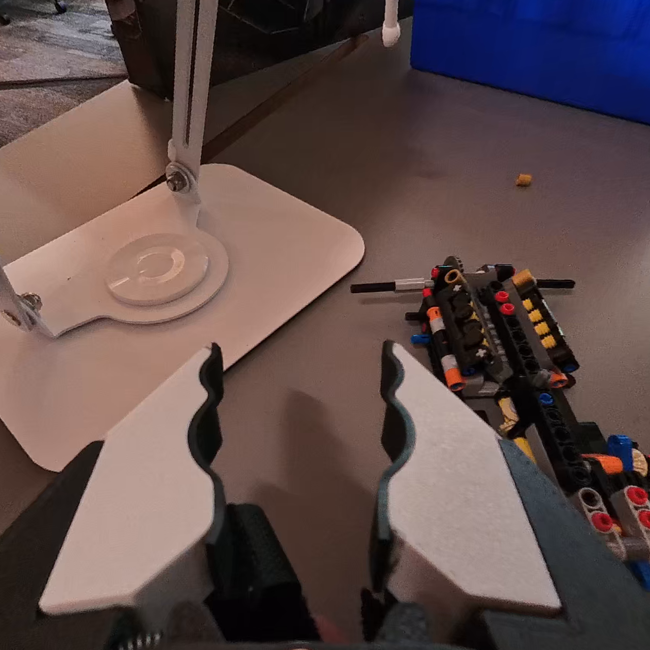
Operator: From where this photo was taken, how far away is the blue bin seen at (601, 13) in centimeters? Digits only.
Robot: 36.2
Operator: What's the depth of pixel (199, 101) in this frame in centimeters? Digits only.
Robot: 25.4
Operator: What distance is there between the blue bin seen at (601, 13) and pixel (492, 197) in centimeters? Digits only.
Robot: 16.8
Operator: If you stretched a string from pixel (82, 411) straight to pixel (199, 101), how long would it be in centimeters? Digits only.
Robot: 18.3
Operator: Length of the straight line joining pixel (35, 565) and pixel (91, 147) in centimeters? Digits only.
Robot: 39.9
